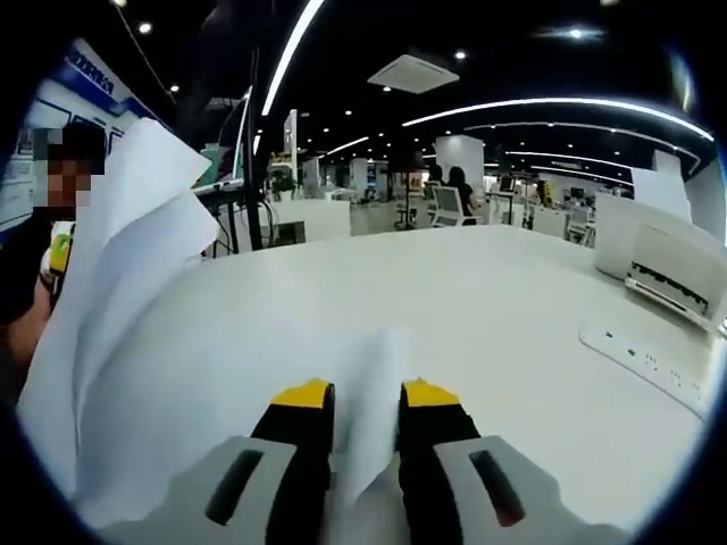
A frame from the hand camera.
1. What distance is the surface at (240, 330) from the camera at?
17.7 cm
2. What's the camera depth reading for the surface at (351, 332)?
17.9 cm
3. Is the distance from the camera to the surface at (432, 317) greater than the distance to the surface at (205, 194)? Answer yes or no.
No
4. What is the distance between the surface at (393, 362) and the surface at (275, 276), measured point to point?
21.1 cm
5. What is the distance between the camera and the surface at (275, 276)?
29.4 cm
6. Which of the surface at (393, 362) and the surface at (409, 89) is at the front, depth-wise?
The surface at (393, 362)
